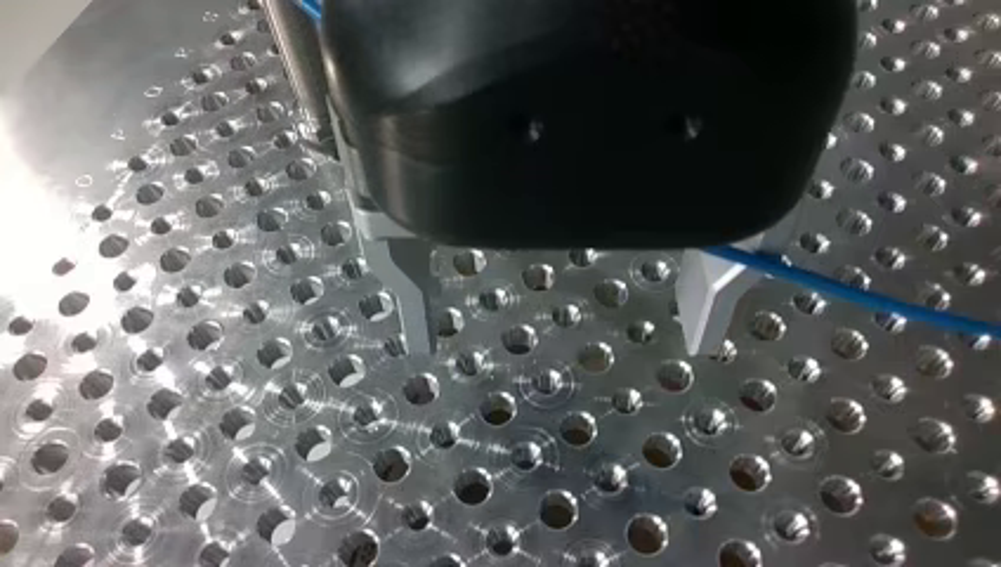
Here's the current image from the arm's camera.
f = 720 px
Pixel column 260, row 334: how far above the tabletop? It's 0.0cm up.
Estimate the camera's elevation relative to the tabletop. The camera is at 16.3cm.
